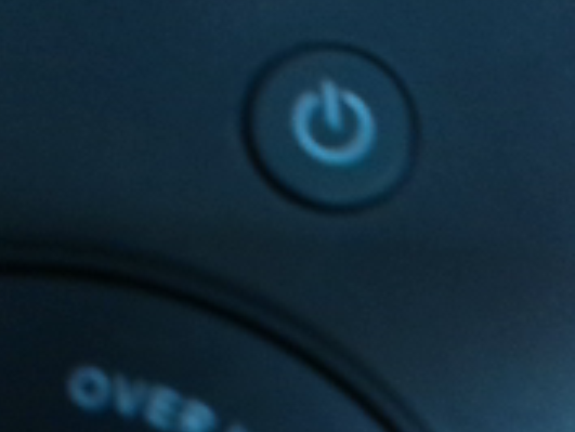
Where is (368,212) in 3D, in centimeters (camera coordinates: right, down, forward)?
(0.6, 0.0, 6.8)

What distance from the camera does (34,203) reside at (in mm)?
63

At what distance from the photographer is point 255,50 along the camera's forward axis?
0.069 meters

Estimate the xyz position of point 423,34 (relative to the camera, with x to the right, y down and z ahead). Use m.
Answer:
(0.010, -0.013, 0.072)

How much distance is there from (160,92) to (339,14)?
0.56 inches

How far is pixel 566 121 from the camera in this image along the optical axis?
0.238 feet

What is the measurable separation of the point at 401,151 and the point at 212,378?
2.1cm

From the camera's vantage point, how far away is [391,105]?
0.070 meters

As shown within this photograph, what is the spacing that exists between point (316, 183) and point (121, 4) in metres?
0.018

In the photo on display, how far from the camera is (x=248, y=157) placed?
0.067m

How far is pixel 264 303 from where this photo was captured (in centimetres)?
6.4

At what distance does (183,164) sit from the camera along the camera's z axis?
6.6 centimetres

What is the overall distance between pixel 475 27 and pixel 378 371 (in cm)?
2.7

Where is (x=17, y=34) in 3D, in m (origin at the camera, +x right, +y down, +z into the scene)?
(-0.018, -0.012, 0.066)

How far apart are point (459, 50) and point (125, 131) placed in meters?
0.025

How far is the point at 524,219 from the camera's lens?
0.070 m

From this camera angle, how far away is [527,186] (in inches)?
2.78
